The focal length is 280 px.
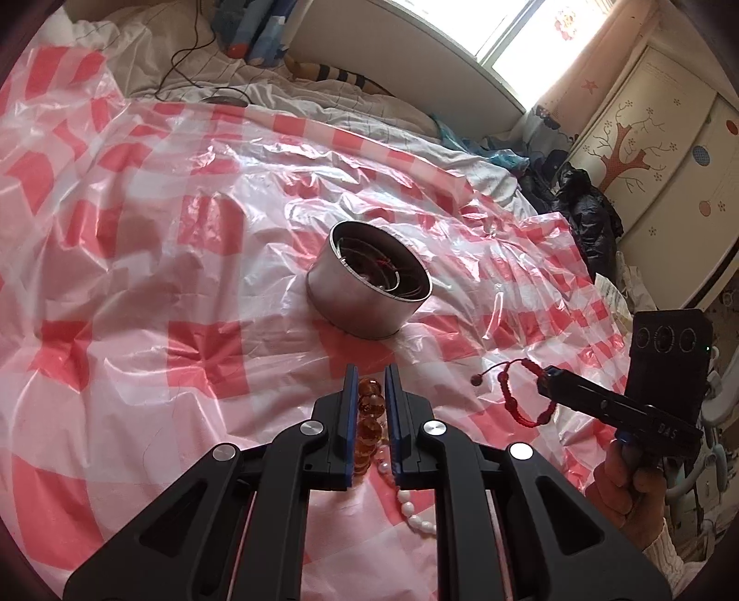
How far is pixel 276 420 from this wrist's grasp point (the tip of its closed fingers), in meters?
0.068

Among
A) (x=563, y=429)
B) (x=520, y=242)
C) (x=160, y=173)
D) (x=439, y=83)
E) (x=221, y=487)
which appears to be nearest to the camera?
(x=221, y=487)

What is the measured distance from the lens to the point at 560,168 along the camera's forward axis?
3.429ft

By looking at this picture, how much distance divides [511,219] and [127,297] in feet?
2.888

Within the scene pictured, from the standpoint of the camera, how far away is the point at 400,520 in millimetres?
134

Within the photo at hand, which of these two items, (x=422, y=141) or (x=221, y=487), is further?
(x=422, y=141)

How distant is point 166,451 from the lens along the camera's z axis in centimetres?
10.2

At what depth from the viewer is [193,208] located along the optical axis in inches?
7.39

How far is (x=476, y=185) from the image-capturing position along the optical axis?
2.530 ft

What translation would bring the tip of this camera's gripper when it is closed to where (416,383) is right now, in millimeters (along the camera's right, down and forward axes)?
(39, 30, 86)

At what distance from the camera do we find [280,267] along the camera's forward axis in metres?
0.227

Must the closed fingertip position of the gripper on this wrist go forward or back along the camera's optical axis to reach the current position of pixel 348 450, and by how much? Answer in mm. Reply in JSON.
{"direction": "back", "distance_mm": 57}

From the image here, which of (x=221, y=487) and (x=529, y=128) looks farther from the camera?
(x=529, y=128)

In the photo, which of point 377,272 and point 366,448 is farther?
point 377,272

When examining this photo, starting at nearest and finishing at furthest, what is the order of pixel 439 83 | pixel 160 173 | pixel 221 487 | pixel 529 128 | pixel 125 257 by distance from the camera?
1. pixel 221 487
2. pixel 125 257
3. pixel 160 173
4. pixel 439 83
5. pixel 529 128

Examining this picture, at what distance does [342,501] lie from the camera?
130mm

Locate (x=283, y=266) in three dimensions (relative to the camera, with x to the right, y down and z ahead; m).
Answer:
(-0.069, -0.030, 0.230)

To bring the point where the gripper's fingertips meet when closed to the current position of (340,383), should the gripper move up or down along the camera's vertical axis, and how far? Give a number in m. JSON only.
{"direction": "down", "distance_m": 0.020}

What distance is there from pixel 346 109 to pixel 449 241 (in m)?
0.519

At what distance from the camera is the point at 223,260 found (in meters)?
0.194

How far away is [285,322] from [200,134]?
0.319m

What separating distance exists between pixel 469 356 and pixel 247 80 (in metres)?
0.764

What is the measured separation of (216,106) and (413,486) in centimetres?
55.2

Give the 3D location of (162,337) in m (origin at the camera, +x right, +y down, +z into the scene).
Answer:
(-0.132, 0.023, 0.149)

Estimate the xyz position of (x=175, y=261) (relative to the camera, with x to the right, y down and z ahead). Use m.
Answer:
(-0.131, -0.027, 0.163)

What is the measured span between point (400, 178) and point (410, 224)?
13.8 centimetres

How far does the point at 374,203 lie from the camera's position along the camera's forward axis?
395 millimetres
